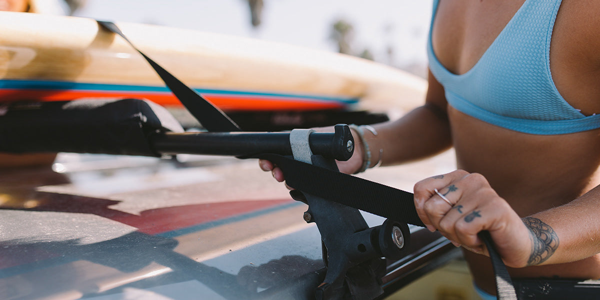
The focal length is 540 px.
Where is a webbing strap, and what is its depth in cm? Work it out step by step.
Position in the image: (348, 190)
Edges: (255, 156), (423, 225)
Size in pixels = √((423 - 255)² + (225 - 156)²) = 182 px
Real size ≈ 16.6 cm
Distance = focal length × real size / size in pixels = 540 × 16.6 / 182 = 49.3 cm
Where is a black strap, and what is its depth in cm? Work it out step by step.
Position in the image: (185, 93)
Edges: (98, 21), (239, 130)
Size in pixels = √((239 - 98)² + (130 - 21)²) = 178 px
Real size ≈ 20.7 cm
Distance = focal length × real size / size in pixels = 540 × 20.7 / 178 = 62.8 cm
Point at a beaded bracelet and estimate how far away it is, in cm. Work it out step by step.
Position in the image: (365, 146)
Edges: (362, 125), (366, 170)
Size in pixels = √((366 - 362)² + (170 - 125)²) = 45 px
Real size ≈ 5.7 cm
Distance = focal length × real size / size in pixels = 540 × 5.7 / 45 = 68.4 cm
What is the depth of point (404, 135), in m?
0.748
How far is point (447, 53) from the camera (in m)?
0.727
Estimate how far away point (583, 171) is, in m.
0.591
